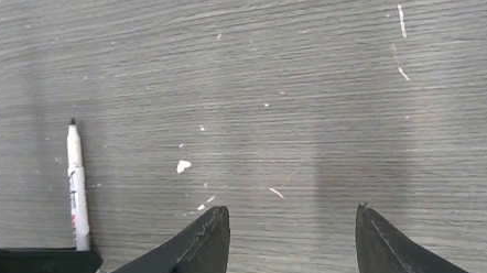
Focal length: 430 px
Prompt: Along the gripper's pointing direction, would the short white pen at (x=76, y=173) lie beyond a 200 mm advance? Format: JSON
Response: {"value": false}

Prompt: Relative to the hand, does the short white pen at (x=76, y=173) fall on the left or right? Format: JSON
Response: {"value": "left"}

